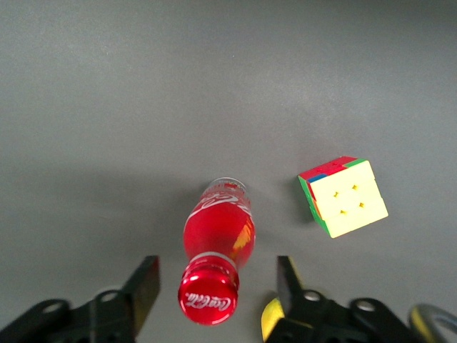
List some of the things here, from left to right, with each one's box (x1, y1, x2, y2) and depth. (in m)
- red Coca-Cola bottle: [179, 178, 255, 325], 0.165 m
- yellow object: [261, 298, 284, 342], 0.298 m
- Rubik's cube: [298, 156, 388, 238], 0.255 m

